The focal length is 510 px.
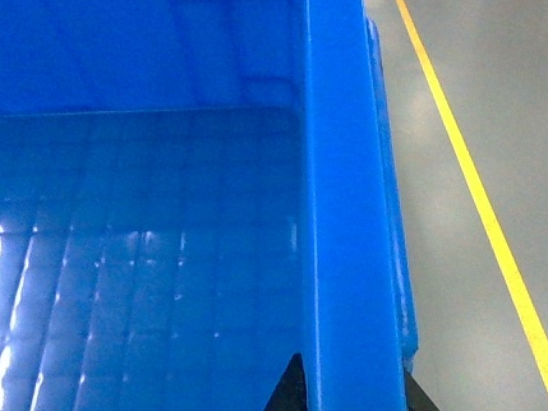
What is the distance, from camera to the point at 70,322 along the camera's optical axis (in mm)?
264

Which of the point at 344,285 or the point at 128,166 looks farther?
the point at 128,166

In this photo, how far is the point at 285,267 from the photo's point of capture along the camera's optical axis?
0.266 metres

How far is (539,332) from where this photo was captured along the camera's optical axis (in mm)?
1307

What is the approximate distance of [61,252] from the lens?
0.945 feet

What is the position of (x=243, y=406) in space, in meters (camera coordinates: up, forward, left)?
(-0.092, 0.230, 0.014)

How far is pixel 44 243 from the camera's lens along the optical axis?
292 millimetres

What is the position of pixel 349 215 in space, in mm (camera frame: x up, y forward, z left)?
(-2, 97, -14)

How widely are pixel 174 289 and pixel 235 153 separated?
0.088m

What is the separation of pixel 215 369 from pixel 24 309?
109 millimetres

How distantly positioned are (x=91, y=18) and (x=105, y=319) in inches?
6.06

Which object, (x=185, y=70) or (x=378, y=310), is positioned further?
(x=185, y=70)

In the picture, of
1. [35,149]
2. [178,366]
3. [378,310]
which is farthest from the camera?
[35,149]

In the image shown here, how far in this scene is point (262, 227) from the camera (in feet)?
0.923

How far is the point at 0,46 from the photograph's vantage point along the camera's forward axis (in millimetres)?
293

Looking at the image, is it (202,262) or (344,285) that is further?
(202,262)

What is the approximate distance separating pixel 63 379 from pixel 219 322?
79 mm

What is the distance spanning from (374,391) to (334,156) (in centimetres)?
4.9

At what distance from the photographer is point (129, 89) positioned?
1.025 ft

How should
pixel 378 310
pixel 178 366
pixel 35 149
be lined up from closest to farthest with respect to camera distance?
pixel 378 310
pixel 178 366
pixel 35 149

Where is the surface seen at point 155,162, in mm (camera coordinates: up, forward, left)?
(25, 311, 70)

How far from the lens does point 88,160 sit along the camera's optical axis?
1.042 feet

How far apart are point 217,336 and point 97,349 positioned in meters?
0.060
